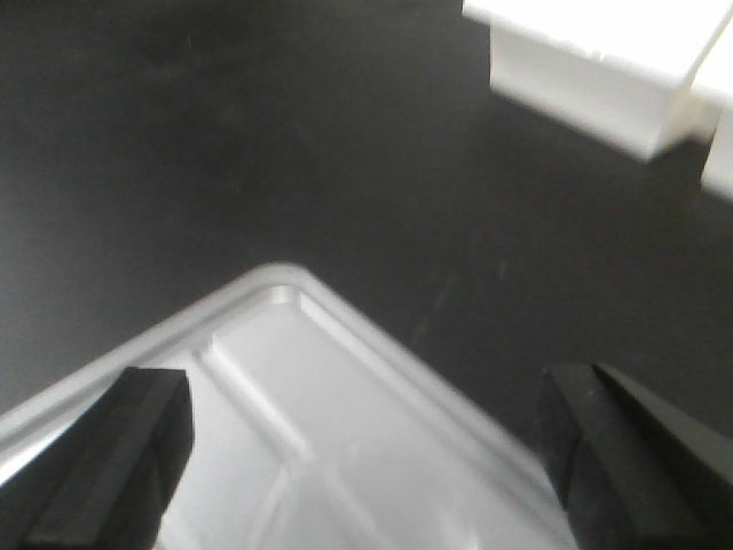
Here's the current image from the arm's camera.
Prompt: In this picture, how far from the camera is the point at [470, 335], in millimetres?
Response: It's roughly 231 mm from the lens.

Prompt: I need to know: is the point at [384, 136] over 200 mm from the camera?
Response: yes

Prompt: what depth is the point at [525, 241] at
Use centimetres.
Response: 27.8 cm.

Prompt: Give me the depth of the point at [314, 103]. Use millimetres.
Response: Its depth is about 391 mm.

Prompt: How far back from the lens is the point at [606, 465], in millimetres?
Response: 80 mm from the camera.

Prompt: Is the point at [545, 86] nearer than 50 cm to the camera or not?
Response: yes

